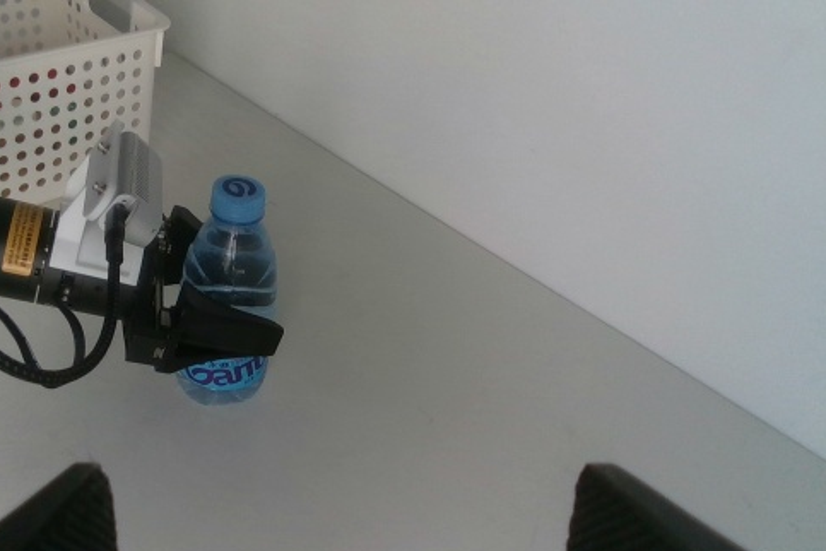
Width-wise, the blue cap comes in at 30 mm.
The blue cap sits 446 mm from the camera.
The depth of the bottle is 455 mm.
